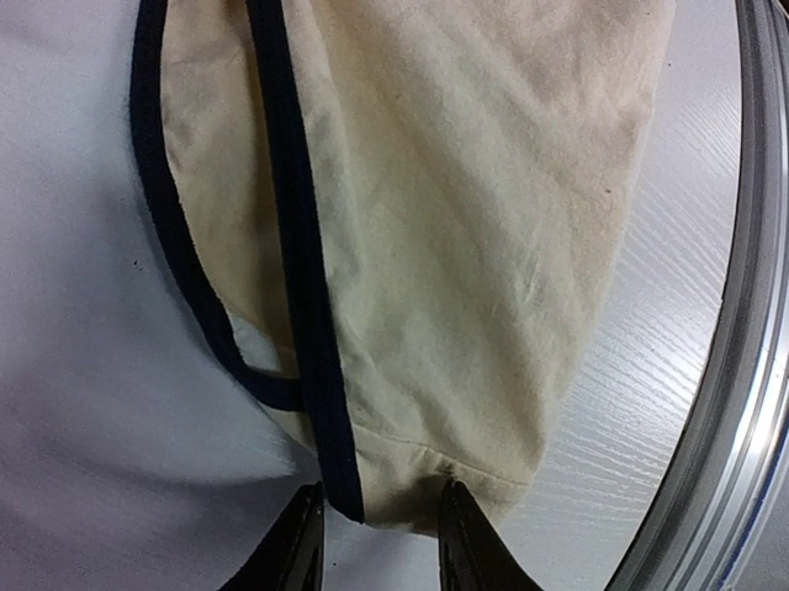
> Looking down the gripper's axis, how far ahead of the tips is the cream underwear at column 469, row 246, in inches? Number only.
1.2
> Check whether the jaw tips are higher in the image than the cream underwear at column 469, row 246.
no
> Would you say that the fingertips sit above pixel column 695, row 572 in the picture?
yes
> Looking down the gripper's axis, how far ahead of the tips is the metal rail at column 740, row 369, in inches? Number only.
1.9
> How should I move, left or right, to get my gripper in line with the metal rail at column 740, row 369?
right
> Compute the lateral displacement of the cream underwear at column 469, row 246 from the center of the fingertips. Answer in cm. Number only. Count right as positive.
2.1
